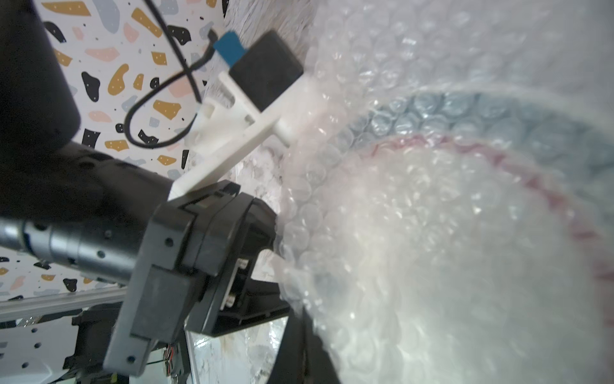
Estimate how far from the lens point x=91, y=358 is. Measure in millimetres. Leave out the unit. 303
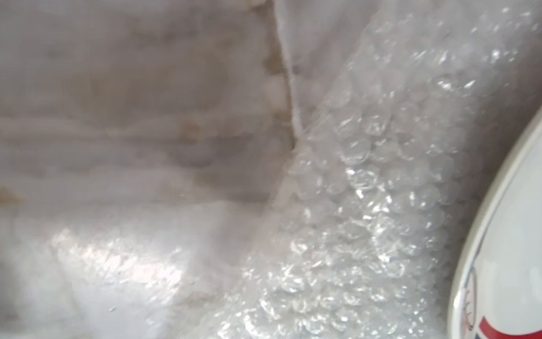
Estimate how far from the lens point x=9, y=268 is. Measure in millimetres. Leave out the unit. 84
